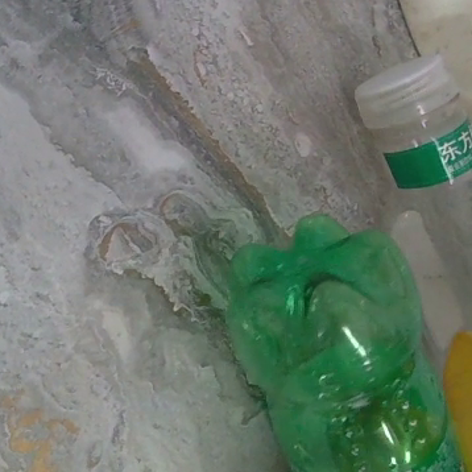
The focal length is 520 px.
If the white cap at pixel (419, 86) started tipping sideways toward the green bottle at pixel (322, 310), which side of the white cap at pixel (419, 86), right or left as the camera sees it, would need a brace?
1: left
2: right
1: left
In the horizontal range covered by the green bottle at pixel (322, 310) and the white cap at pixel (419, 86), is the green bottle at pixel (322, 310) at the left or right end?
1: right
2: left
2: left
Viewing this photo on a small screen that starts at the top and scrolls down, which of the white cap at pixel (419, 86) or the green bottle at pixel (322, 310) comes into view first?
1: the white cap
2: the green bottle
1: the white cap
